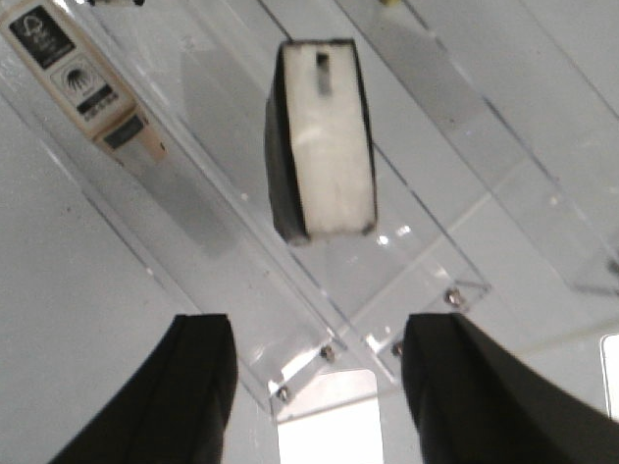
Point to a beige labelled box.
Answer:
[80, 79]

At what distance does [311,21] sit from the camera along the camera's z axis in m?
0.298

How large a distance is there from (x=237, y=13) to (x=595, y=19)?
24.4cm

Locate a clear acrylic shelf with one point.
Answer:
[409,252]

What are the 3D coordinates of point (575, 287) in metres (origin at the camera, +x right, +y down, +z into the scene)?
(0.170, 0.036, 0.314)

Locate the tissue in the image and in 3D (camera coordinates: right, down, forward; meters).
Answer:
(326,139), at (0.005, -0.027, 0.140)

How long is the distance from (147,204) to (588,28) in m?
0.313

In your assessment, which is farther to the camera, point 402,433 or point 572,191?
point 572,191

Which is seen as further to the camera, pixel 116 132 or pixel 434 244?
pixel 434 244

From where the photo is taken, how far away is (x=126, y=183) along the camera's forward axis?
0.275m

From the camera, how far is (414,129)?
306 millimetres

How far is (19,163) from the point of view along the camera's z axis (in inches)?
10.55

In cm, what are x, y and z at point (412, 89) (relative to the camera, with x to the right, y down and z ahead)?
(6.6, -9.1, 30.7)

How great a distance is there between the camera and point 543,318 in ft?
1.014

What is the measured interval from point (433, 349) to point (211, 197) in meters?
0.204

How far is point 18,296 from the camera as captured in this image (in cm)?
26.3

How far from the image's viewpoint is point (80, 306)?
0.268 m

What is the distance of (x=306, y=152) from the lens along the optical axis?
0.140 meters

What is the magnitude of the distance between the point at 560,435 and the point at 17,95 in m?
0.299

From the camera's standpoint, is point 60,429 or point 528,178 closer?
point 60,429
